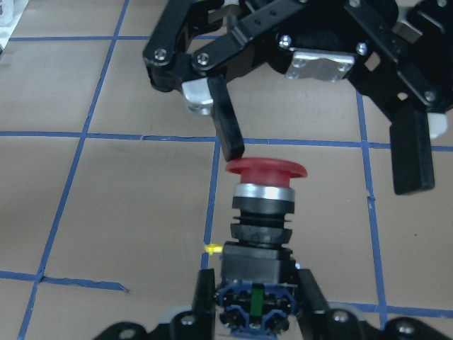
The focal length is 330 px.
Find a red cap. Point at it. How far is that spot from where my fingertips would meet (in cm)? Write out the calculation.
Where the fingertips would meet: at (253, 289), depth ≈ 16.0 cm
Red cap: at (262, 171), depth ≈ 14.3 cm
Forward = object depth - fingertip depth = 14.3 - 16.0 = -1.7 cm
Right of the fingertips ≈ 0.2 cm
Down from the fingertips ≈ -5.7 cm
Total distance = √(forward² + right² + down²) = √((-1.7)² + 0.2² + (-5.7)²) = 6.0 cm
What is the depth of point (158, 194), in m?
0.521
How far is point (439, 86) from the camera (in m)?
0.158
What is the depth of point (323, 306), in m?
0.121
